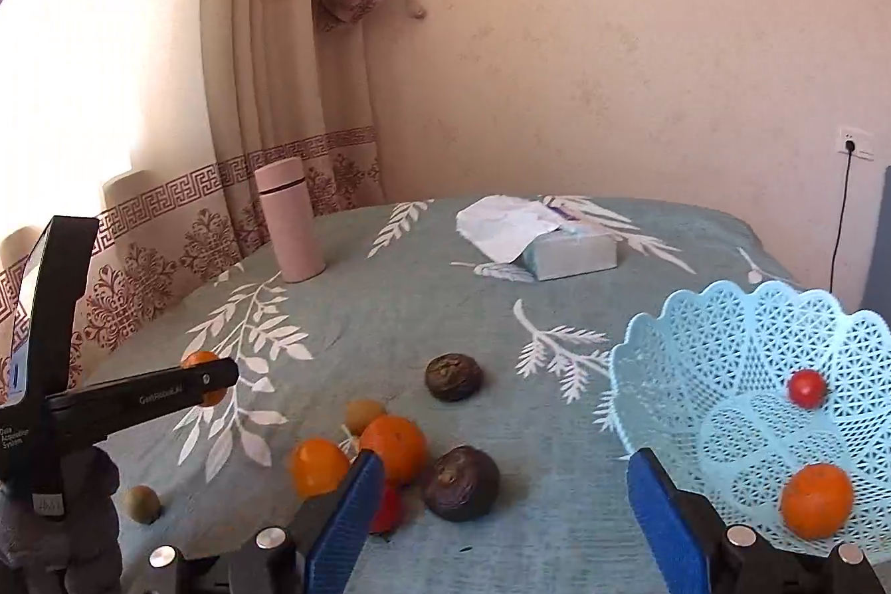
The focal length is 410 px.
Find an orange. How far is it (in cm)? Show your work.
Location: (394, 438)
Opposite edges: (374, 419), (418, 474)
Size in the image = sqrt((418 - 374)**2 + (474 - 419)**2) = 70 px
Real size ~ 3.8 cm
Depth = focal length * real size / size in the image = 410 * 3.8 / 70 = 22.3 cm
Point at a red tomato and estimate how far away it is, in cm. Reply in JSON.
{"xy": [807, 390], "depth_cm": 20.8}
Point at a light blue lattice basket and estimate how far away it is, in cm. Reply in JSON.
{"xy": [700, 375], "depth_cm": 25.1}
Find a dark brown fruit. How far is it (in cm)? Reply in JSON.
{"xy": [464, 486], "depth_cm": 18.7}
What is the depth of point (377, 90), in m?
1.003
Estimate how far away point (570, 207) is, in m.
0.552
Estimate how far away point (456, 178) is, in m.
1.132
